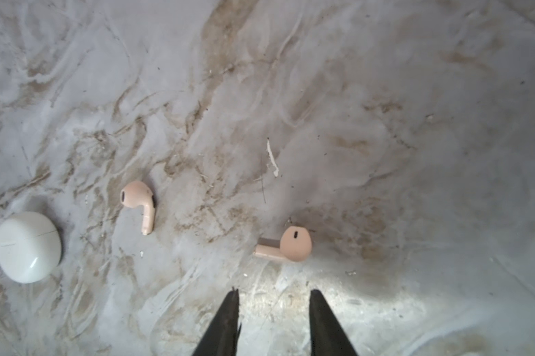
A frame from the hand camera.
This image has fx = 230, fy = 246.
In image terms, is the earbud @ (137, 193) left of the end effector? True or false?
True.

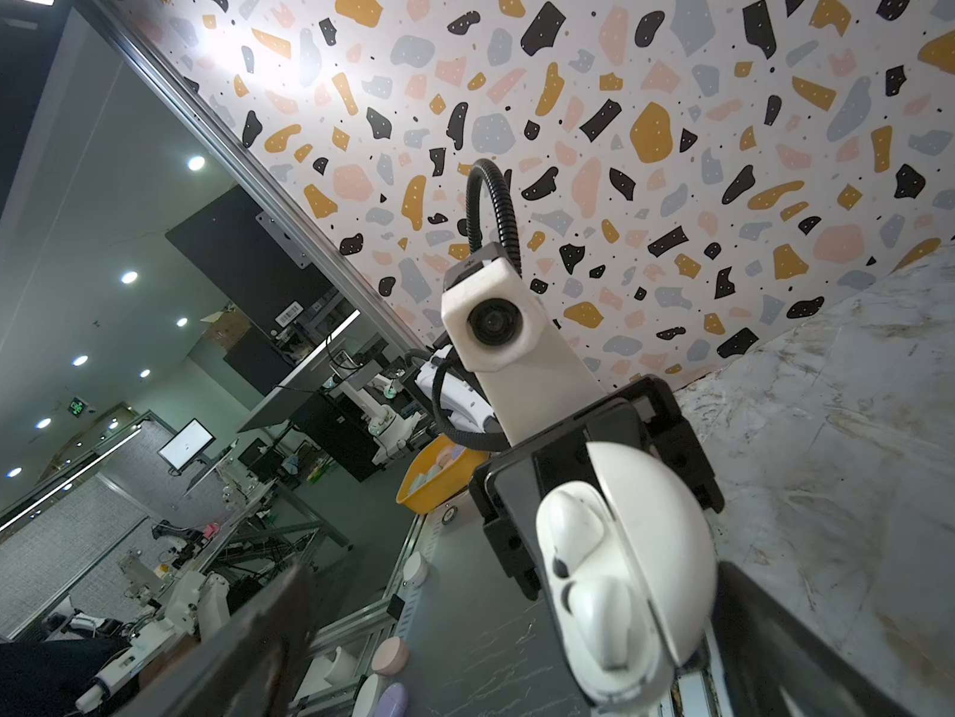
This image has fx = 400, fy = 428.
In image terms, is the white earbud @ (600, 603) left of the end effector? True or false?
False.

